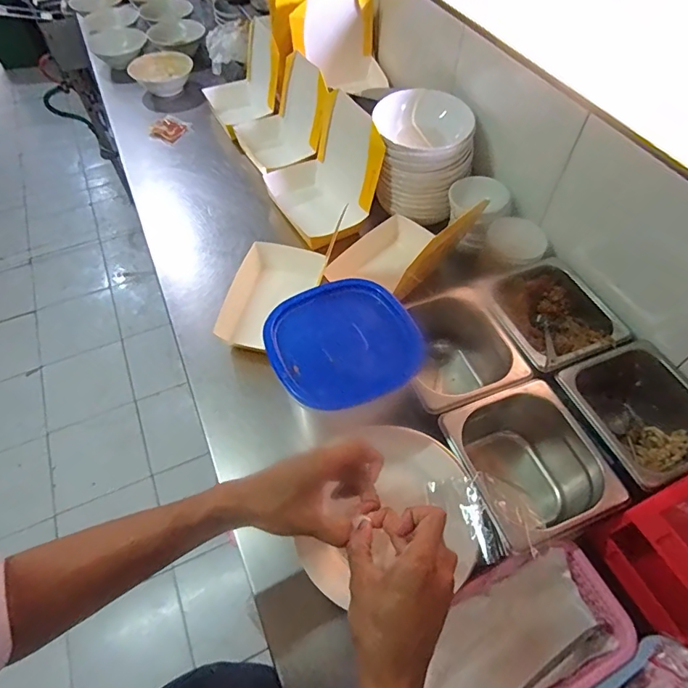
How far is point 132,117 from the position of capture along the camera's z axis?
1160mm

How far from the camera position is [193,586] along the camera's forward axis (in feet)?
4.162

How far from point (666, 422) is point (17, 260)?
2.343 meters

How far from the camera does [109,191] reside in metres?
2.199

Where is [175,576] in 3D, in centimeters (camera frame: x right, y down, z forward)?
(-47.1, 65.2, 128.5)

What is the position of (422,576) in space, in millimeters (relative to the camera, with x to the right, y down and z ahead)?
(60, 179, 352)

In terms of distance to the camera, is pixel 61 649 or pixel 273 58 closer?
pixel 273 58

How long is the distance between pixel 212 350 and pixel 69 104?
5.601ft

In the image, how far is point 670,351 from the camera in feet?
2.007

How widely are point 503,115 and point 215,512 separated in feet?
2.557

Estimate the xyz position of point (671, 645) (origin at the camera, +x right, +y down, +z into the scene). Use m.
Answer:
(0.323, 0.297, 0.452)

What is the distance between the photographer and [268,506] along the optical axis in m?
0.400

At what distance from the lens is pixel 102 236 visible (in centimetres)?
198.4

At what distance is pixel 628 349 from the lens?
620 millimetres

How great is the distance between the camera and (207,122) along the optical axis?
3.602 feet

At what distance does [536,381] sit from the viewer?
0.596 meters

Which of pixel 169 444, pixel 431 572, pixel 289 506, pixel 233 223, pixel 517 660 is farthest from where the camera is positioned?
pixel 169 444

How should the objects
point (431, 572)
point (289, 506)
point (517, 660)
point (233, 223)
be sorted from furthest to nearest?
point (233, 223), point (517, 660), point (289, 506), point (431, 572)

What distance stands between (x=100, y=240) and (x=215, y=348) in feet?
5.137

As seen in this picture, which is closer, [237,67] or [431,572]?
[431,572]

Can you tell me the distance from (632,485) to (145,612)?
4.118 ft

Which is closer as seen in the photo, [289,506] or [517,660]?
[289,506]

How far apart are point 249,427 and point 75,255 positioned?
5.585 feet
